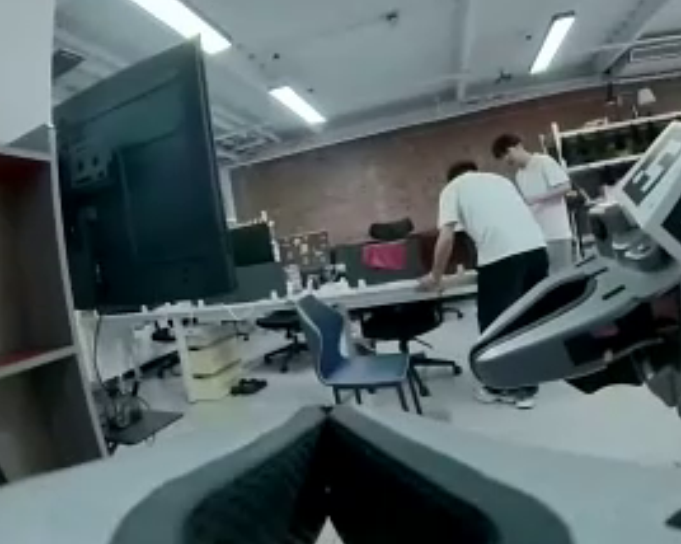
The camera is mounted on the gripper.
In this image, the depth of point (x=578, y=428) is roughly 1937 mm.
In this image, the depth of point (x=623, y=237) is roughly 203 mm.
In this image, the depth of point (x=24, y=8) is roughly 496 mm.
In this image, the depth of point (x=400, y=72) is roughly 4235 mm.
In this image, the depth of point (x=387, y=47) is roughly 3576 mm.
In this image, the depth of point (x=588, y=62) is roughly 4260 mm.
